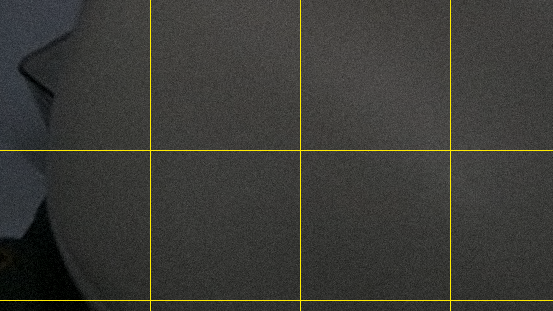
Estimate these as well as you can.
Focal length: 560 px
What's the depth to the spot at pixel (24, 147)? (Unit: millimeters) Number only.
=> 391
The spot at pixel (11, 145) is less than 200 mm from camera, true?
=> no
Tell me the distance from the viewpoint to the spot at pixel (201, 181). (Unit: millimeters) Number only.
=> 60
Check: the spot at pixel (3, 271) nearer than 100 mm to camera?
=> yes
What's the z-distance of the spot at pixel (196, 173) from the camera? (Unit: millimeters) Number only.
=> 60
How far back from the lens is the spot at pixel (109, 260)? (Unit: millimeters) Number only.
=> 64
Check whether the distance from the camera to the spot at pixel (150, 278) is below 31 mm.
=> no
